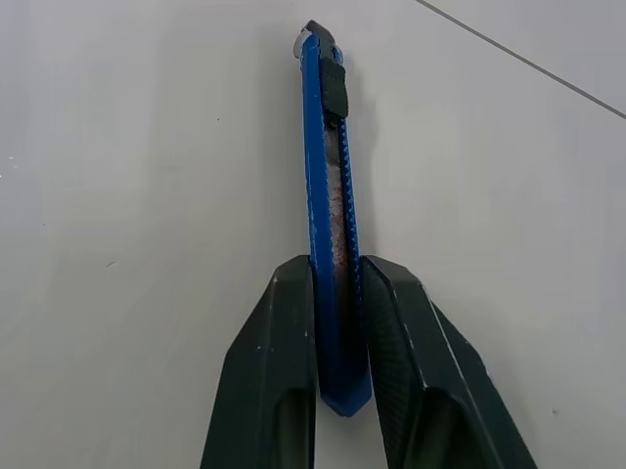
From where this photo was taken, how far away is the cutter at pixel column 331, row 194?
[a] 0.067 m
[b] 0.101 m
b
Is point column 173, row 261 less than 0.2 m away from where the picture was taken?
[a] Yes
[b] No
a
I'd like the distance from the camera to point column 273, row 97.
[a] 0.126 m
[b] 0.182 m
a
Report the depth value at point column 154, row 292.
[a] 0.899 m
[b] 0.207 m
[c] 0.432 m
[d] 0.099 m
d
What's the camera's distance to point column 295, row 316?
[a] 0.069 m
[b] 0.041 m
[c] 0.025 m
a
